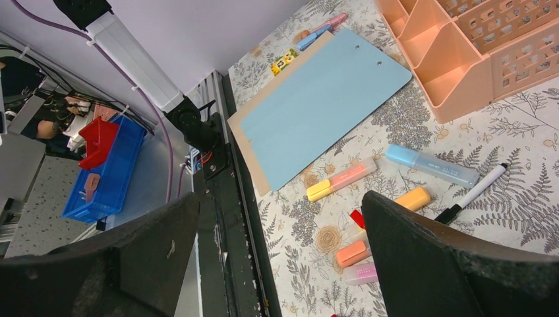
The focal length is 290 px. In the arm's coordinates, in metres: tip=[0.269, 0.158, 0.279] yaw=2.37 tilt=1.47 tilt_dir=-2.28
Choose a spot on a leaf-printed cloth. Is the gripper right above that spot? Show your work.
Leaf-printed cloth: at (521, 112)
Spot straight below the gripper: (412, 281)
Gap right in the image ≈ 0.176 m
Gap up in the image ≈ 0.176 m
Image right, in the arm's axes = (cos(yaw), sin(yaw)) = (cos(2.37), sin(2.37)) = (-0.717, 0.697)
Image up, in the arm's axes = (-sin(yaw), cos(yaw)) = (-0.697, -0.717)
Move = gap right · image right + gap up · image up = 0.176 · (-0.717, 0.697) + 0.176 · (-0.697, -0.717) = (-0.249, -0.004) m
New position = tip + move = (0.269, 0.158) + (-0.249, -0.004) = (0.020, 0.154) m
Length of the move = √((-0.249)² + (-0.004)²) = 0.249 m
Lined up (within 0.02 m)? 0.249 ≥ 0.02, so no
